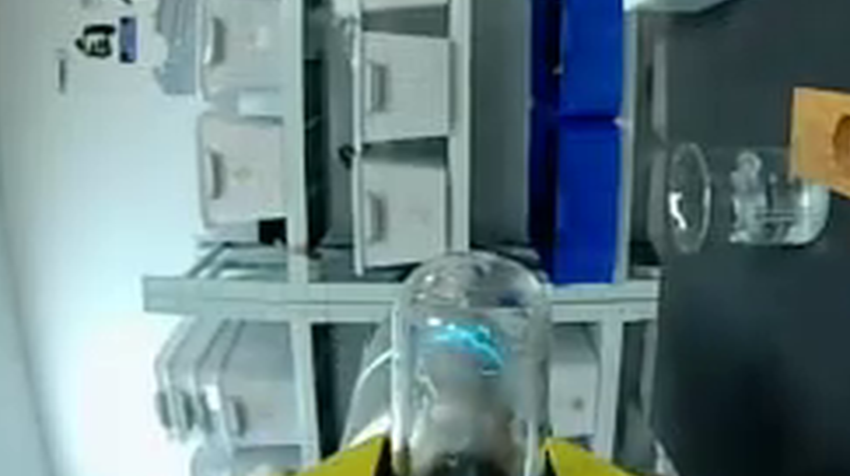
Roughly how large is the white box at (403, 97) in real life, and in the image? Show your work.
Physical span ≈ 24.3 cm
Endpoints: (401, 38), (406, 139)
Span in pixels = √((406 - 401)² + (139 - 38)²) = 101 px
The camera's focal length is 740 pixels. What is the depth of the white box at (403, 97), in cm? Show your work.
Distance = focal length × physical span / span in pixels = 740 × 24.3 / 101 = 178.0 cm
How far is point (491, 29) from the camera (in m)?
2.337
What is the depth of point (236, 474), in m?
1.993
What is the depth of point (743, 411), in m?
0.519
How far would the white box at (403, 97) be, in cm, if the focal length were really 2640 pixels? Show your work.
Distance = focal length × physical span / span in pixels = 2640 × 24.3 / 101 = 635.2 cm
